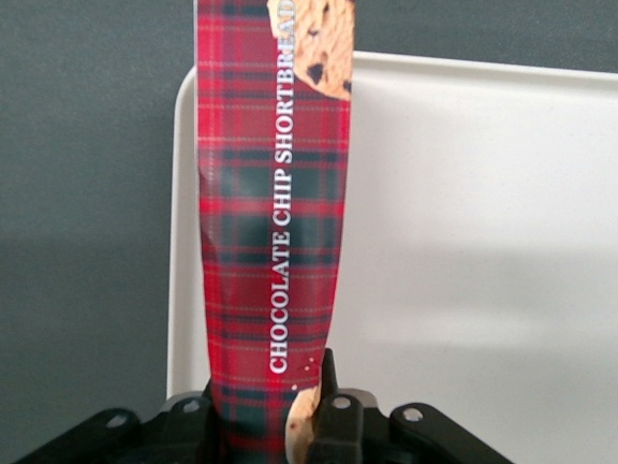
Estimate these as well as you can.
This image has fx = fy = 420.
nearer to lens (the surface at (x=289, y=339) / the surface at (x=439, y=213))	The surface at (x=289, y=339).
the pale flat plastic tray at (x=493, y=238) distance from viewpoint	0.218m.
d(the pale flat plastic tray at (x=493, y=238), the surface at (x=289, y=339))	0.151m.
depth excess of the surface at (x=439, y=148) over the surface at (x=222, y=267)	0.106m.
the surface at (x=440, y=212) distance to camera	0.215m.
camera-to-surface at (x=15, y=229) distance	0.204m.
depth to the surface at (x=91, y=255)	0.206m.
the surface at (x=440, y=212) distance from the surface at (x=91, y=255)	0.178m.
